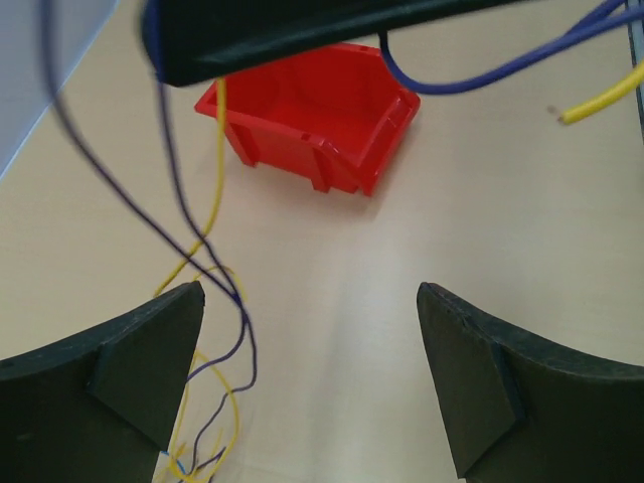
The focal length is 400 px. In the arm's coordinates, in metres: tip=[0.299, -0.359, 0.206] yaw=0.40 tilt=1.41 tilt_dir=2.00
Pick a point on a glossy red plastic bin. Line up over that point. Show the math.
Glossy red plastic bin: at (323, 115)
Going straight down, the gripper lands at: (364, 382)
Offset right in the image: about -0.026 m
Offset up in the image: about 0.282 m
Image right, in the arm's axes = (cos(yaw), sin(yaw)) = (cos(0.40), sin(0.40)) = (0.921, 0.389)
Image up, in the arm's axes = (-sin(yaw), cos(yaw)) = (-0.389, 0.921)
Move = offset right * image right + offset up * image up = -0.026 * (0.921, 0.389) + 0.282 * (-0.389, 0.921) = (-0.134, 0.250) m
Target = tip + move = (0.299, -0.359) + (-0.134, 0.250) = (0.165, -0.109) m
Length of the move = sqrt((-0.134)^2 + 0.250^2) = 0.284 m
Lined up already (within 0.02 m)? 0.284 >= 0.02, so no
